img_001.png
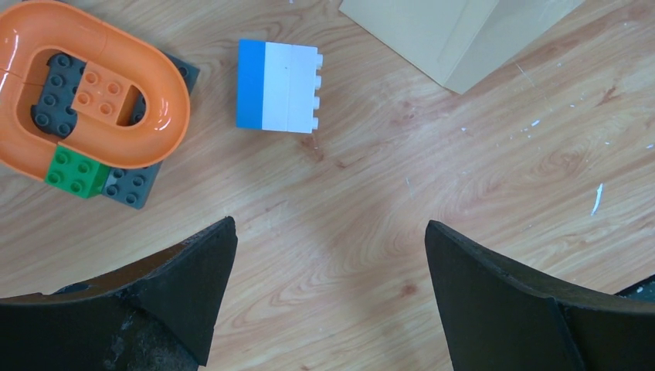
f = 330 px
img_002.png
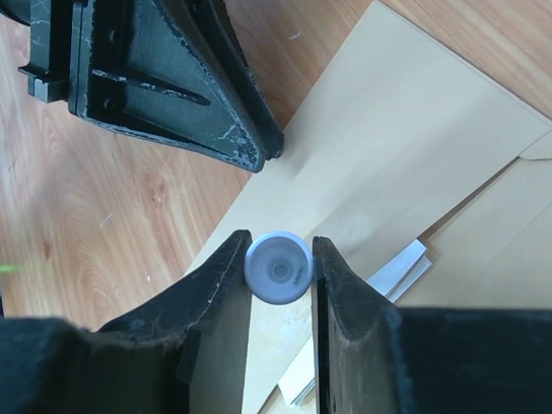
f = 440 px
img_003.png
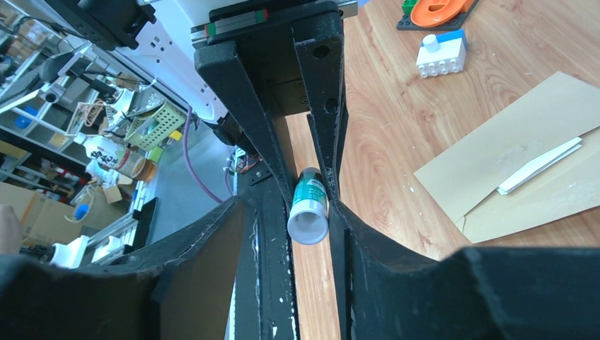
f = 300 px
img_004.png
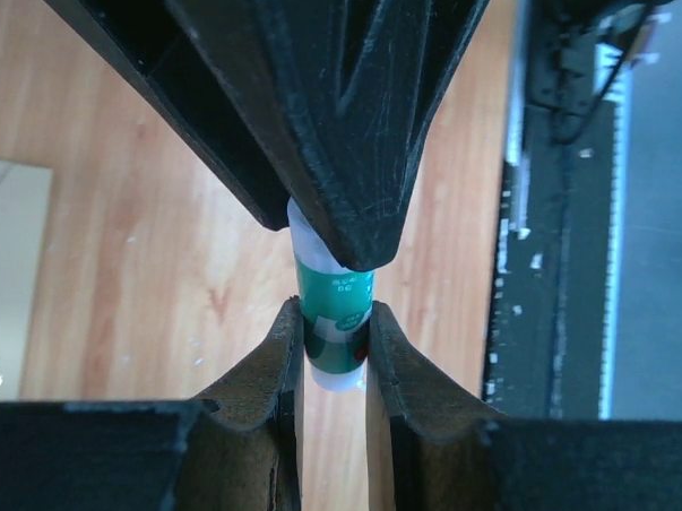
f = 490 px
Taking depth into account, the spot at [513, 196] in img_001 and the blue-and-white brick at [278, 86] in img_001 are 241 millimetres apart.
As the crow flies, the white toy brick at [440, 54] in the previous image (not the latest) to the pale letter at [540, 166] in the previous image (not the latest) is 228 millimetres.
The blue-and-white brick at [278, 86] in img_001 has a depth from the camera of 250 millimetres.
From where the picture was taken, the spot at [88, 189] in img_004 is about 276 millimetres away.
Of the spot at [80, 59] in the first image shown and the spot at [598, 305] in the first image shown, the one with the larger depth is the spot at [80, 59] in the first image shown.
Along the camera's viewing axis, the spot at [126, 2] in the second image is 176 millimetres out.
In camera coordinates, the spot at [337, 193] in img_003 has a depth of 188 millimetres.
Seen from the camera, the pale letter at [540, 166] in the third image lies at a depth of 340 millimetres.
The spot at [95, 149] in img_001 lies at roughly 252 millimetres from the camera.
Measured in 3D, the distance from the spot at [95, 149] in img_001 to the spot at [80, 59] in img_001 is 65 millimetres.
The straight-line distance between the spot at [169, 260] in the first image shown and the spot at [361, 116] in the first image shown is 226 millimetres.
